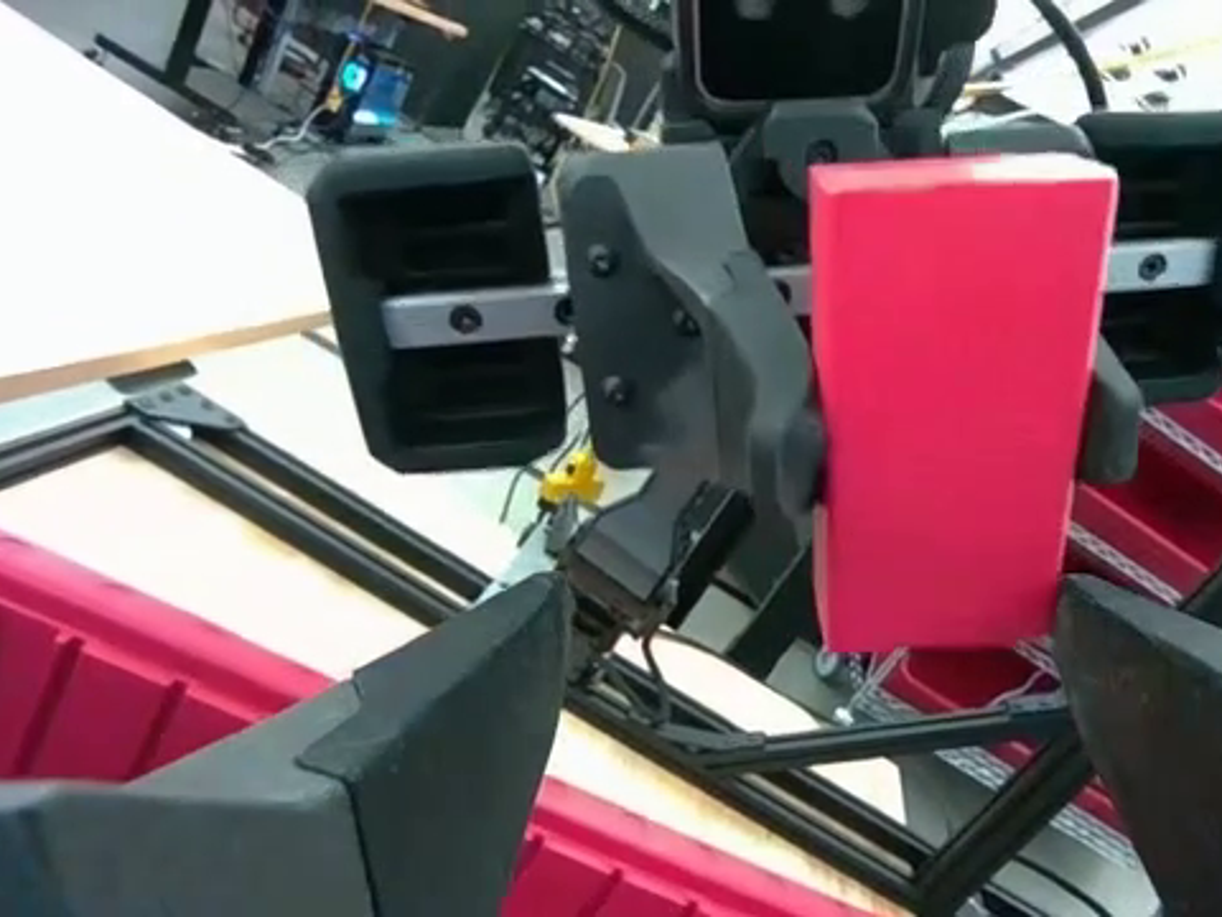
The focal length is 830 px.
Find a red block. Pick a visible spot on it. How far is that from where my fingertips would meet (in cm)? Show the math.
Where the fingertips would meet: at (814, 609), depth: about 11.0 cm
Red block: at (961, 243), depth: about 9.2 cm
Forward = object depth - fingertip depth = 9.2 - 11.0 = -1.8 cm
Right of the fingertips: about 1.5 cm
Down from the fingertips: about -4.4 cm
Straight-line distance = sqrt(forward^2 + right^2 + down^2) = sqrt((-1.8)^2 + 1.5^2 + (-4.4)^2) = 5.0 cm
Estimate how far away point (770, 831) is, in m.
0.653
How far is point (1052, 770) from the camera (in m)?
0.622
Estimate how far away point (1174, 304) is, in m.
0.190
